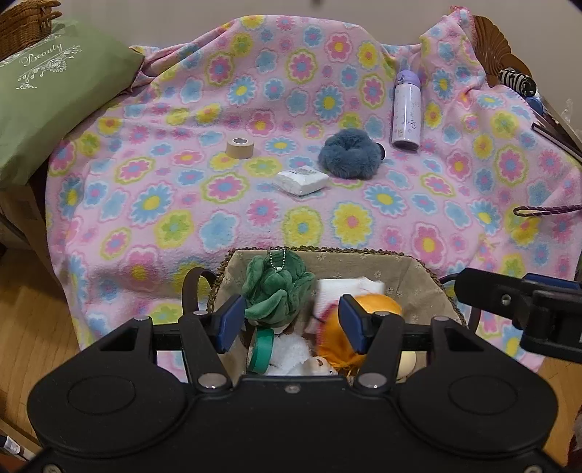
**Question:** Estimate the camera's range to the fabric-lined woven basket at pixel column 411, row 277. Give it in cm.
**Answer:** 30.3 cm.

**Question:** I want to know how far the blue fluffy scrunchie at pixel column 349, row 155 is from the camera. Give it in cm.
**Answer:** 40.9 cm.

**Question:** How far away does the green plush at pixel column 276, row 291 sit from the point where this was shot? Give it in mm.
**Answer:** 255 mm.

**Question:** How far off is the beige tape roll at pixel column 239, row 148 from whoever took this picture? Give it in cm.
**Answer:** 43.4 cm.

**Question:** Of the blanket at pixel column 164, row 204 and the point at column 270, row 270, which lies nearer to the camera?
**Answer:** The point at column 270, row 270.

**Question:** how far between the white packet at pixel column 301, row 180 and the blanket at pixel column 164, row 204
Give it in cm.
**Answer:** 18.9 cm.

